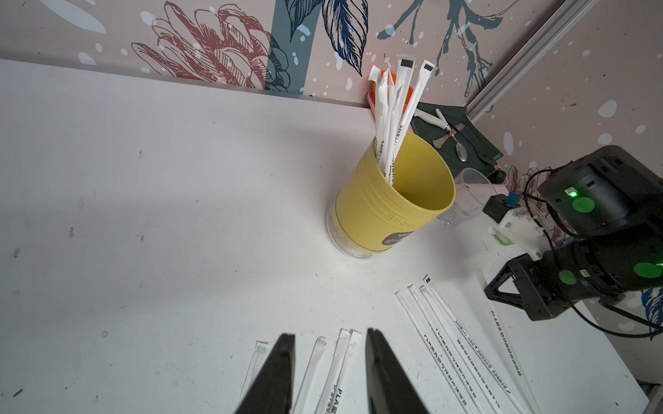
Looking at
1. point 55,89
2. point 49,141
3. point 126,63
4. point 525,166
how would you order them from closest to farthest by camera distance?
point 49,141 < point 55,89 < point 126,63 < point 525,166

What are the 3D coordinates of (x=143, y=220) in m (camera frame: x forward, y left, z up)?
(0.293, 0.225, -0.015)

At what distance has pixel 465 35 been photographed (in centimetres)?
60.1

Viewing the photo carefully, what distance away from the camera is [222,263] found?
30.3 centimetres

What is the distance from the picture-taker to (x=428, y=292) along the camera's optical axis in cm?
39.9

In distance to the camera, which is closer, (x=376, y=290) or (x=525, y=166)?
(x=376, y=290)

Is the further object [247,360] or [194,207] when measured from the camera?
[194,207]

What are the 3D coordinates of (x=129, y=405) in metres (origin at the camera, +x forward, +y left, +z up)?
(0.218, 0.179, -0.165)

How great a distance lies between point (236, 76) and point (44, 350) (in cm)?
45.7

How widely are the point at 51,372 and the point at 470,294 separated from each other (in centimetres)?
53.2

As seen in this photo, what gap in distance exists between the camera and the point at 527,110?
67.5 centimetres

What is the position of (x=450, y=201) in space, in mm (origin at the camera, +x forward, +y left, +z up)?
(277, -135, 6)

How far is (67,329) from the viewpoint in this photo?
0.226 metres

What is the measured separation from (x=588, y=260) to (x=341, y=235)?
0.895 feet

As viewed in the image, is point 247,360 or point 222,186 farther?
point 222,186

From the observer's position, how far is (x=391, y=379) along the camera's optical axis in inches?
2.76

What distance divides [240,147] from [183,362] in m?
0.282

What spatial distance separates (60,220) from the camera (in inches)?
10.33

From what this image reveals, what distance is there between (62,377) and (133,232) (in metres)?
0.132

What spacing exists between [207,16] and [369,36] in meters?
0.317

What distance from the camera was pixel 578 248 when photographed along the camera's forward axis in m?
0.269

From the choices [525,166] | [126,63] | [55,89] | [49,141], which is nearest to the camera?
[49,141]

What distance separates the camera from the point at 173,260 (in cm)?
28.5
